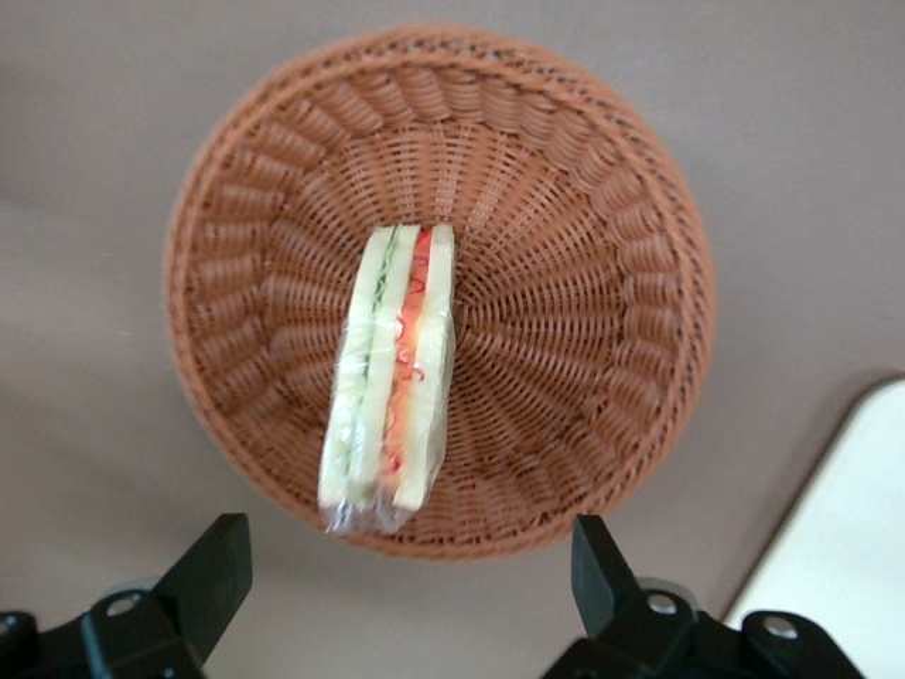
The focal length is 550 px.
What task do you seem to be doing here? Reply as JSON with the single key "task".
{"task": "picking up or placing an item in a container"}
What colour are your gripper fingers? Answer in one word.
Black
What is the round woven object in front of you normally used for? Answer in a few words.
Holding or serving items
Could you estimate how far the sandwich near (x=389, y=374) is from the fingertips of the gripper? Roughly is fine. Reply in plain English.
108 mm away.
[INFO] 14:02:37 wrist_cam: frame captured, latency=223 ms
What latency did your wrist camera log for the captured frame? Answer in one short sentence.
The logged latency was 223 ms.
